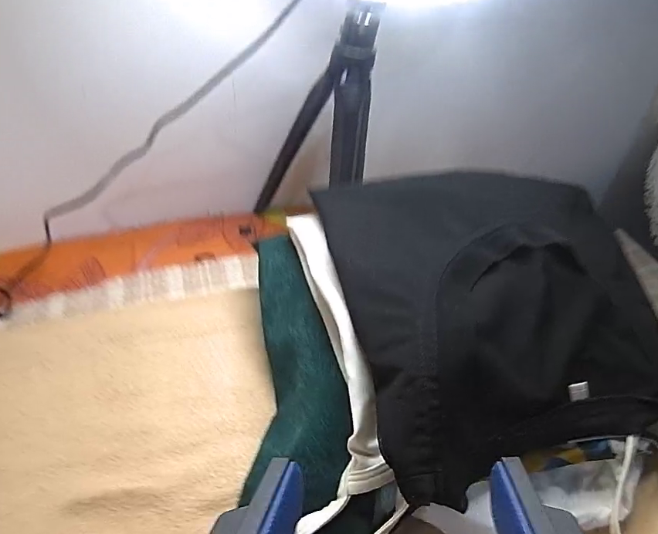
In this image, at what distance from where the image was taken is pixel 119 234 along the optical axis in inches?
14.22

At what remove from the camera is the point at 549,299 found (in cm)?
23.0

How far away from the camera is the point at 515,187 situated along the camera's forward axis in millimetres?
295

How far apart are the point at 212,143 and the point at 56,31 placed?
0.150 meters

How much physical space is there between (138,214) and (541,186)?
0.990 feet

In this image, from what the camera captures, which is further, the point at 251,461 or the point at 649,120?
the point at 649,120

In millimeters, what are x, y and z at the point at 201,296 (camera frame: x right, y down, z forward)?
(-85, 18, 311)

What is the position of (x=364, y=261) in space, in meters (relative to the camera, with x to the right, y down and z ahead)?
(0.017, -0.003, 0.231)

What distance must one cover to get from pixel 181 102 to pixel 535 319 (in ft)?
0.886

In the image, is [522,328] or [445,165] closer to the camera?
[522,328]

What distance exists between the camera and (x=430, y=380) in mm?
177

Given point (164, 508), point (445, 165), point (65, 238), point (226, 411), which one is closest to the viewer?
point (164, 508)

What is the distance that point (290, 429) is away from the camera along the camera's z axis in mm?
220

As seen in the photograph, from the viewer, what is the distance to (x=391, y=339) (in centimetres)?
19.3

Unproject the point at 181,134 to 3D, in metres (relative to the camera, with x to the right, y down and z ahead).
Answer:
(-0.109, -0.099, 0.332)

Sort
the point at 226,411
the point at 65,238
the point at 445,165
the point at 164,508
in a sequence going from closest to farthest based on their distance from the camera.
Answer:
the point at 164,508 < the point at 226,411 < the point at 65,238 < the point at 445,165

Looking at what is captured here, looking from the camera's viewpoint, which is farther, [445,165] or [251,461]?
[445,165]

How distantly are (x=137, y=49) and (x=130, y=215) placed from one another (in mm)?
134

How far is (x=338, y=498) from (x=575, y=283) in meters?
0.173

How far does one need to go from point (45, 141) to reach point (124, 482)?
0.787 feet

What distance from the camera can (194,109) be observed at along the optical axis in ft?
1.055

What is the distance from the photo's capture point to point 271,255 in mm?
285

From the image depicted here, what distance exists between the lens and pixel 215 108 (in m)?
0.326
